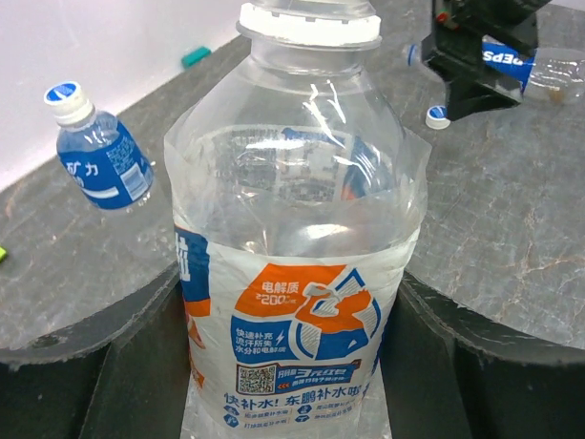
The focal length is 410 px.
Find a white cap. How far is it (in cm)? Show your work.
Location: (66, 99)
Endpoints: (58, 85), (79, 120)
Span in the image = sqrt((79 - 58)^2 + (120 - 85)^2) = 41 px
Physical span: about 3.2 cm
Depth = focal length * physical span / span in the image = 410 * 3.2 / 41 = 32.0 cm
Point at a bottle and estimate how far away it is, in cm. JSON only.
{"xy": [297, 161], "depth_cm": 8.4}
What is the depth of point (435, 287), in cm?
40.1
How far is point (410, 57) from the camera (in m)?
0.573
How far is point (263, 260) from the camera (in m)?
0.086
